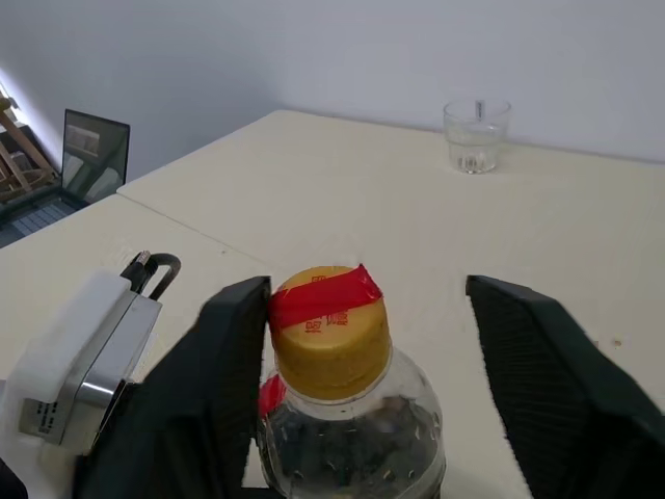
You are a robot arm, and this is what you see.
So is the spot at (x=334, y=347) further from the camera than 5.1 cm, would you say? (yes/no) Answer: yes
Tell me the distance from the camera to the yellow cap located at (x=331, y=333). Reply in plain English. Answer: Somewhere near 9.1 cm.
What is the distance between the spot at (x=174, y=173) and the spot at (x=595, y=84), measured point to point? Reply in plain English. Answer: approx 62.8 cm
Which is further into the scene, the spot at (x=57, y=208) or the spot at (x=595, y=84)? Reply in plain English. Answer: The spot at (x=57, y=208) is farther.
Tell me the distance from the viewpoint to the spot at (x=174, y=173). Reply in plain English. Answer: Depth: 69.7 cm.
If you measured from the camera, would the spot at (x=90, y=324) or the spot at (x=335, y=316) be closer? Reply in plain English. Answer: the spot at (x=335, y=316)
